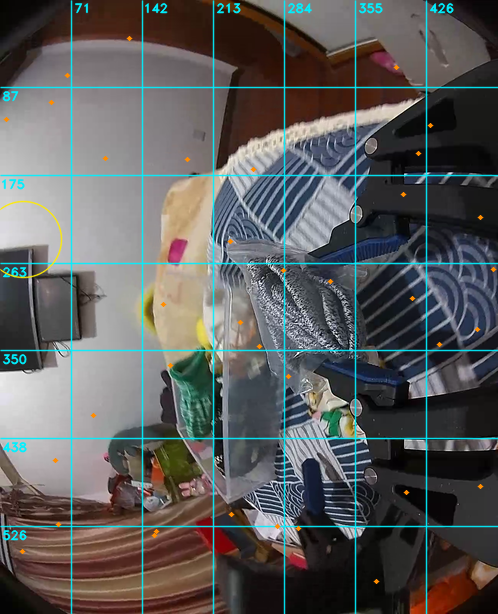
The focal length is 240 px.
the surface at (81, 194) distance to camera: 1012 mm
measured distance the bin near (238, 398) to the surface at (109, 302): 1433 mm
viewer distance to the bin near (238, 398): 190 mm
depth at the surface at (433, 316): 117 mm
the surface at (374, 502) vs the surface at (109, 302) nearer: the surface at (374, 502)
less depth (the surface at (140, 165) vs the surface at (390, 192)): the surface at (390, 192)
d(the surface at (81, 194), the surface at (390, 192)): 1601 mm
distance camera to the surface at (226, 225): 255 mm
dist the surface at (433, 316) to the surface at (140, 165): 1673 mm
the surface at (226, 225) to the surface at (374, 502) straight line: 329 mm
